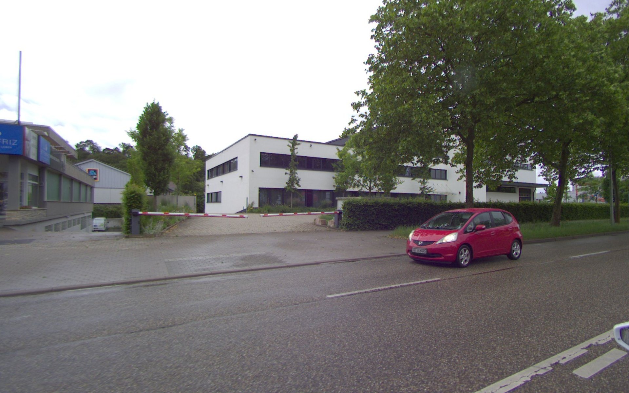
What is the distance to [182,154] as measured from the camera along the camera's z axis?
22.8 meters

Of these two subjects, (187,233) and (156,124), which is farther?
(156,124)

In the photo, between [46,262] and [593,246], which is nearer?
[46,262]

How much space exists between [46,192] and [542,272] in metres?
29.7

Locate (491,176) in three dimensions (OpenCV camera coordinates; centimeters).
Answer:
(1223, -155, 2261)

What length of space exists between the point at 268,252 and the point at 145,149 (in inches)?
446

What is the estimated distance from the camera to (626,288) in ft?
18.9

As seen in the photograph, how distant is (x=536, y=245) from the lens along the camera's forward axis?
41.4 feet

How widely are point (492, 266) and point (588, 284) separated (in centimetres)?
219

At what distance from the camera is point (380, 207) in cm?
1855

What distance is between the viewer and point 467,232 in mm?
8741

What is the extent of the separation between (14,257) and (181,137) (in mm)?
16339

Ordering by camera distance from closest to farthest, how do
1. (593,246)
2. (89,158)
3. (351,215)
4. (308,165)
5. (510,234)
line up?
(510,234), (593,246), (351,215), (308,165), (89,158)

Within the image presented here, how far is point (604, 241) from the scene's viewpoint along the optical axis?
13.4 meters

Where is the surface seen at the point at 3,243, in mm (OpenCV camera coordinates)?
(-10473, 1424, 10767)

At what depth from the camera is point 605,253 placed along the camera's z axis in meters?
10.0

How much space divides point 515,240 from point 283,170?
24.9 meters

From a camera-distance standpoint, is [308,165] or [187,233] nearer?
[187,233]

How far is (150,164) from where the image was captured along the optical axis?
17.5 meters

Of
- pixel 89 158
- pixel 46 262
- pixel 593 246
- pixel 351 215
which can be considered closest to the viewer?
pixel 46 262

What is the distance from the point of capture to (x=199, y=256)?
946cm

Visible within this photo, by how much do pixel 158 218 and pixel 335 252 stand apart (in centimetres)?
1049

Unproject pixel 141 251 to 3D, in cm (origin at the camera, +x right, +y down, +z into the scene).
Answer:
(-536, 155, 984)
